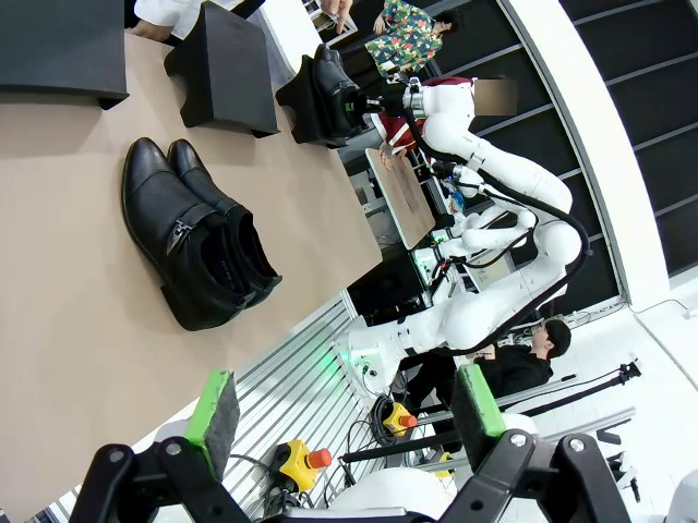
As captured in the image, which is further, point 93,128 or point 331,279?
point 331,279

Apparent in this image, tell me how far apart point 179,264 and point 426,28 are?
300.4 centimetres

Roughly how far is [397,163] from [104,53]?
2.365 m

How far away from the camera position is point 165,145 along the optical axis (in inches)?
21.65

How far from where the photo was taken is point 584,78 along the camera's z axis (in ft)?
11.571

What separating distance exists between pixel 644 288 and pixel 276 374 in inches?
187.78

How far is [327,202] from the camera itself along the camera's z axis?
1.036m

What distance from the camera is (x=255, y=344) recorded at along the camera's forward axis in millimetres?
589

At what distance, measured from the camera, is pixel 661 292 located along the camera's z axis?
3.756 m

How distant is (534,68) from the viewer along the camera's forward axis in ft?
12.693

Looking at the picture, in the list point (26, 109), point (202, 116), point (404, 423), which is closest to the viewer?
point (26, 109)

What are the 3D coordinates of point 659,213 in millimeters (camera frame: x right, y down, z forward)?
(3668, -645, 3621)

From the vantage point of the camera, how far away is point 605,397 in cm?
293.6

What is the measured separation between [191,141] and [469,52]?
4512mm

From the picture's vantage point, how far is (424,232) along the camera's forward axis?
2610 mm

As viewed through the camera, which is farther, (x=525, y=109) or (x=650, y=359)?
(x=525, y=109)

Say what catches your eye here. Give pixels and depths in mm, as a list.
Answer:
- tan table (67, 360): 314 mm

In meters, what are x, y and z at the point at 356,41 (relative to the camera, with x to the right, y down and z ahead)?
(0.083, -2.523, 3.933)
